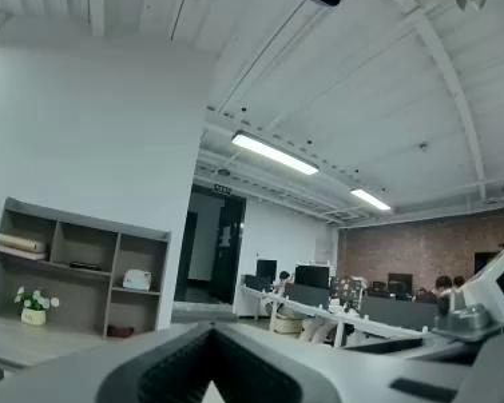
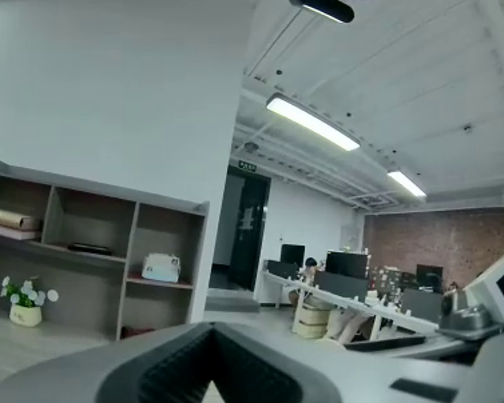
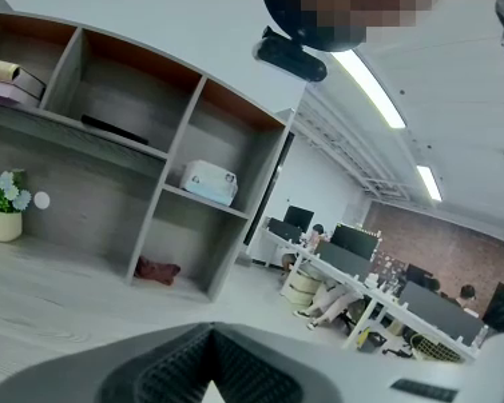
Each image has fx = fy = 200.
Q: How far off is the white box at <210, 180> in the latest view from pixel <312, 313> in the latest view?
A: 8.7 feet
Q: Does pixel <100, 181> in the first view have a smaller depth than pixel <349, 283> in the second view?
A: Yes
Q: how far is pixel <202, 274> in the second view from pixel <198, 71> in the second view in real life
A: 3.2 feet
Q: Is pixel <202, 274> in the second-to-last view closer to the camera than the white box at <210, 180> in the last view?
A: No
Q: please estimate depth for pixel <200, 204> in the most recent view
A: 1.9 feet
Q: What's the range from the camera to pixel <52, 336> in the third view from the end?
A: 1.5 feet
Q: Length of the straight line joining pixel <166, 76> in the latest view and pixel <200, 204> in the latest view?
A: 1.2 feet
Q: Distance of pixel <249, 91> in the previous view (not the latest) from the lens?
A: 6.5 feet
